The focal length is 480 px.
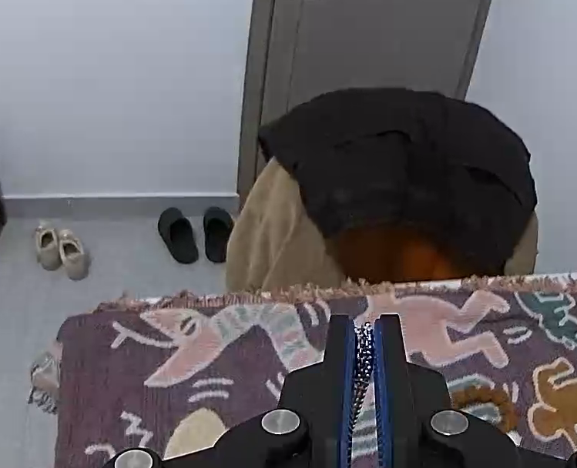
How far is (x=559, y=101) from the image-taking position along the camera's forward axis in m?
1.252

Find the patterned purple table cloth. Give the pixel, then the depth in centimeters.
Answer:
(202, 364), 50.4 centimeters

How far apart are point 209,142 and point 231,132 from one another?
9.4 cm

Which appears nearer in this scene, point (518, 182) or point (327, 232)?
point (327, 232)

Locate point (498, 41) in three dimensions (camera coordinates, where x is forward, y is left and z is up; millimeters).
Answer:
(1531, -766, 716)

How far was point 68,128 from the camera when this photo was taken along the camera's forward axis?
162.3 centimetres

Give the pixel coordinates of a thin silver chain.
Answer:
[360,368]

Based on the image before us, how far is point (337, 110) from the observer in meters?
0.737

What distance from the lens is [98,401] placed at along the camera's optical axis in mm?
443

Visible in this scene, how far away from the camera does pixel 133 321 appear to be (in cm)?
51.5

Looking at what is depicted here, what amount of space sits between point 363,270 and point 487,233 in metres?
0.224

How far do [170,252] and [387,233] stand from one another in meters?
1.092

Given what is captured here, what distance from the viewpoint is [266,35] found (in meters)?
1.534

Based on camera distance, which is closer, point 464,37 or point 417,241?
point 417,241

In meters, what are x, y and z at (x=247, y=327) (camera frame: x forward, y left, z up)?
(0.538, 0.048, -0.107)

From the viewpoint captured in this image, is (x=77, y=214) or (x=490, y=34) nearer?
(x=490, y=34)

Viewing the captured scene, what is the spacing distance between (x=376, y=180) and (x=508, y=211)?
0.844 feet

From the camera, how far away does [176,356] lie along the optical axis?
0.507 meters

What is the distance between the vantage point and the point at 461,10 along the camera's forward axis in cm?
156.8
